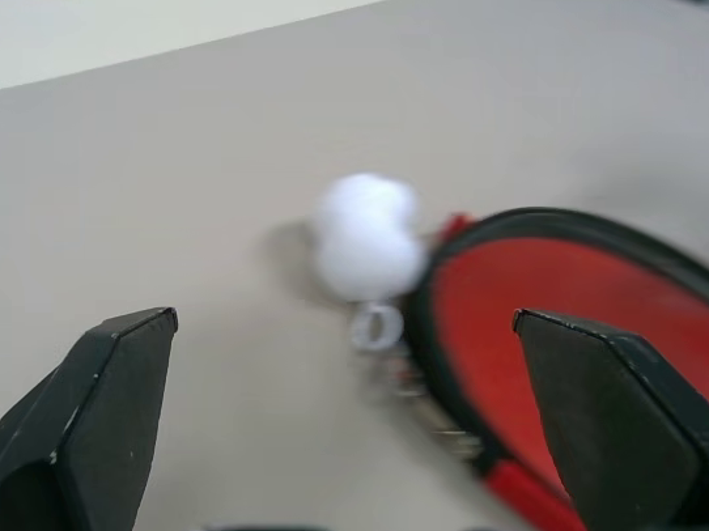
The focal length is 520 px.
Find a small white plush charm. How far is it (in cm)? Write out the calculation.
Pixel: (370, 253)
Edges: (356, 174), (385, 348)
Span in the image = sqrt((385 - 356)^2 + (348 - 174)^2) = 176 px
Physical span: about 8.7 cm
Distance from the camera = focal length * physical span / span in the image = 520 * 8.7 / 176 = 25.7 cm
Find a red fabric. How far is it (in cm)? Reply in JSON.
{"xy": [509, 480], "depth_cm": 18.3}
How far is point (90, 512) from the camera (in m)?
0.06
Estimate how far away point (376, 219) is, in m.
0.24
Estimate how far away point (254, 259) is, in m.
0.27
